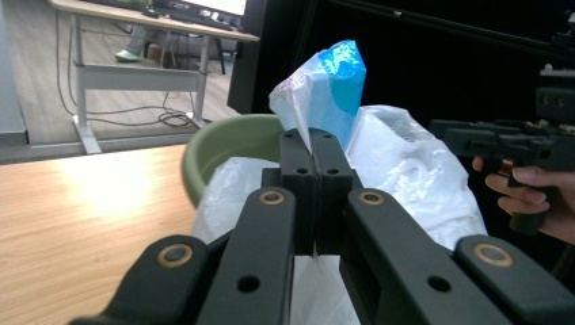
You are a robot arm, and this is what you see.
What depth does the camera see the basin @ 224,144 at (cm)? Answer 'null' if you can't see it. It's 25.8 cm away.
What is the true 3D distance from the point at 520,210 to the point at 524,194 (cm)? Roughly 2.1 cm.
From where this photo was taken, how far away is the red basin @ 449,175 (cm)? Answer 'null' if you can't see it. null
